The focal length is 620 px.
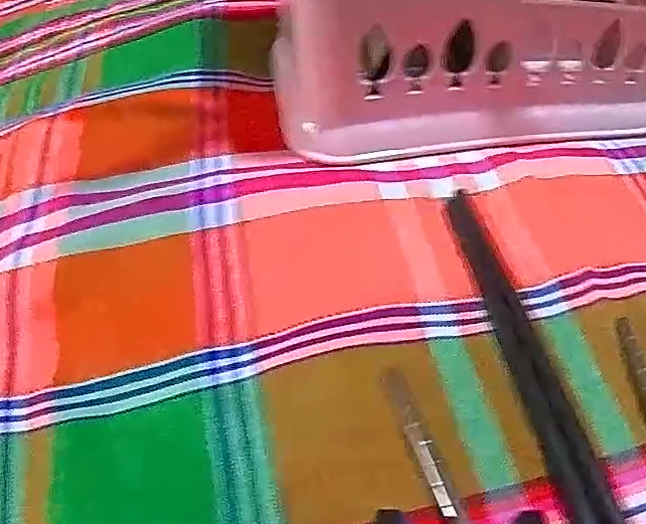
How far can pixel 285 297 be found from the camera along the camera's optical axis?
6.46 inches

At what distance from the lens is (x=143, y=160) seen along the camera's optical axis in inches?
8.26

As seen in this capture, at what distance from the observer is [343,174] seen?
19.8 centimetres

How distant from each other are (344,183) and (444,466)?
9.8 centimetres

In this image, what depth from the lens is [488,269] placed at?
0.166m

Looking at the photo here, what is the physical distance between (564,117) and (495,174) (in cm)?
4.3

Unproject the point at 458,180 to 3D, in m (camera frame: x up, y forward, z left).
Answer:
(0.027, 0.195, -0.042)

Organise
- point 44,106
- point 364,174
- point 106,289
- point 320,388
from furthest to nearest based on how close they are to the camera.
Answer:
point 44,106 > point 364,174 > point 106,289 > point 320,388

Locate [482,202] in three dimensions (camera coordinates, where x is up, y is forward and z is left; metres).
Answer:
(0.019, 0.187, -0.048)

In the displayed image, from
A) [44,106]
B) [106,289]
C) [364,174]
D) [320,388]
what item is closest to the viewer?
[320,388]

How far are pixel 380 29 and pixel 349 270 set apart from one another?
0.075m

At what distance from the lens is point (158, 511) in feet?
0.414

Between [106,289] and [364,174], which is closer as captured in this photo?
[106,289]

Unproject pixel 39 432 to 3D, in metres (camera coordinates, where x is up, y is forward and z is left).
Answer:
(-0.039, 0.143, 0.074)

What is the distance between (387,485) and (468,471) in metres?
0.018

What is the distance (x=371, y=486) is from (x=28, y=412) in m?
0.092

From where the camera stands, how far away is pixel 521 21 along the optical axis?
0.182 m

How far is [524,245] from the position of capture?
17.3 cm

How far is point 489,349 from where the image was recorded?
5.83 inches

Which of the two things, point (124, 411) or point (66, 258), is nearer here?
point (124, 411)

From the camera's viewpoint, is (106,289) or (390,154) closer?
(106,289)

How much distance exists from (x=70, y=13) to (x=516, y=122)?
25.6 centimetres

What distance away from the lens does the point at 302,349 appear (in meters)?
0.152
